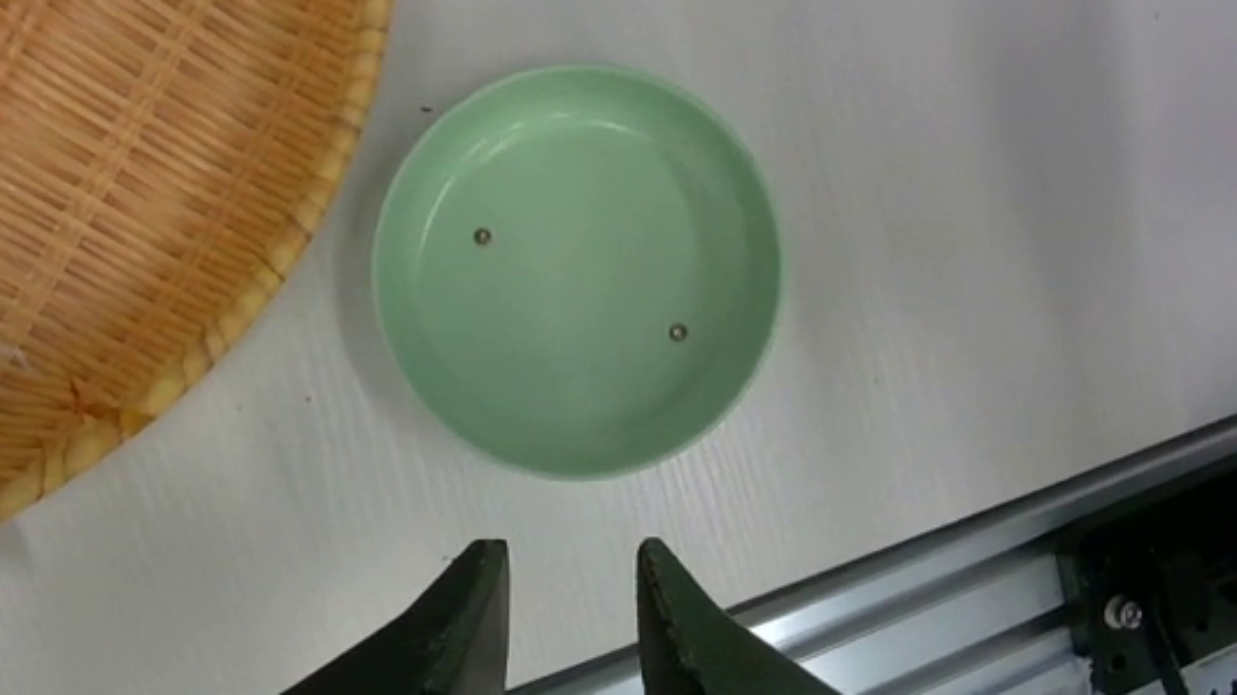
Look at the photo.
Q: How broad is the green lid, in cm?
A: 12.0
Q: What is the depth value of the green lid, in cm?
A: 28.0
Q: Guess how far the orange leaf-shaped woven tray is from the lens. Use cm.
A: 23.3
